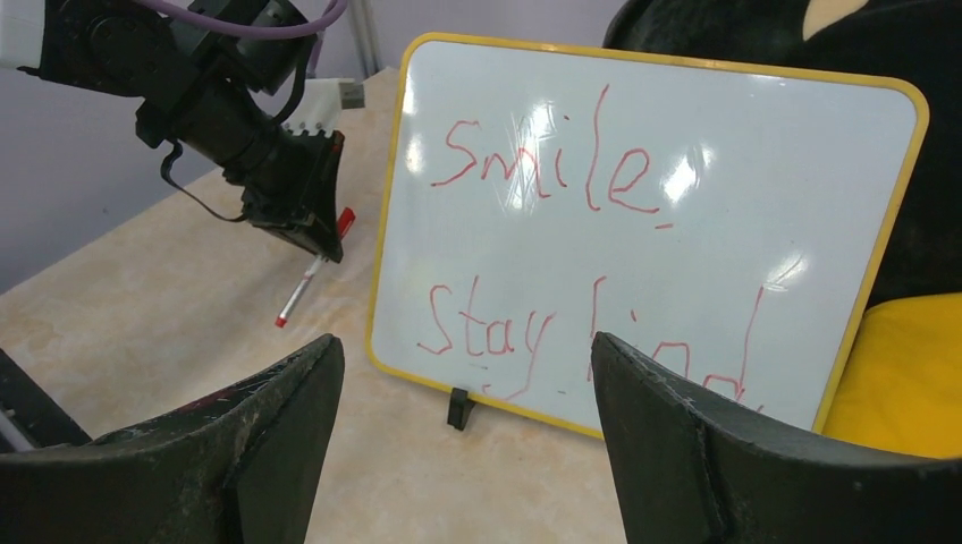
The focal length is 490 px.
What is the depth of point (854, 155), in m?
0.30
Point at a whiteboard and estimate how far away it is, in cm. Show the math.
Location: (726, 147)
Opposite edges: (381, 221), (873, 271)
Apparent span = √((873 - 381)² + (271 - 221)²) = 495 px
True span ≈ 34.7 cm
Distance from the camera = focal length · true span / apparent span = 490 · 34.7 / 495 = 34.3 cm
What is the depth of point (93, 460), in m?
0.05
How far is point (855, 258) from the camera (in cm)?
30.8
